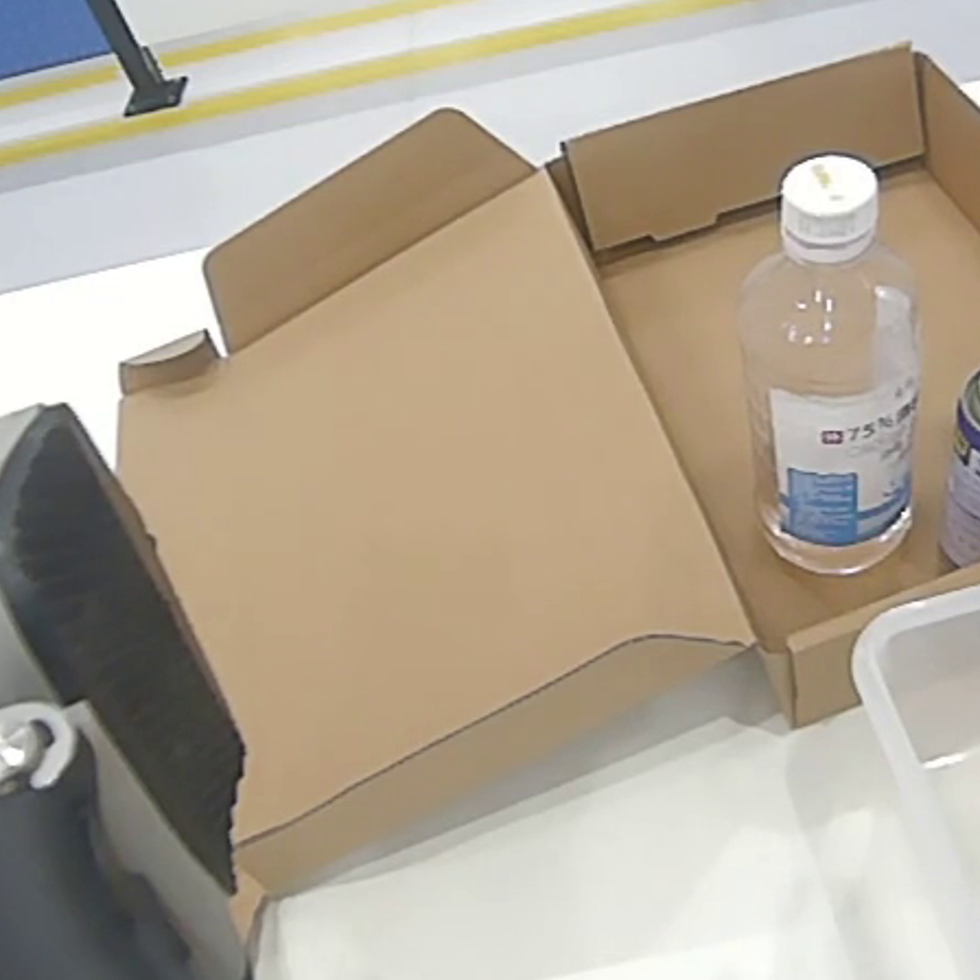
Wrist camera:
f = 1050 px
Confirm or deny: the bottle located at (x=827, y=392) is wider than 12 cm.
No.
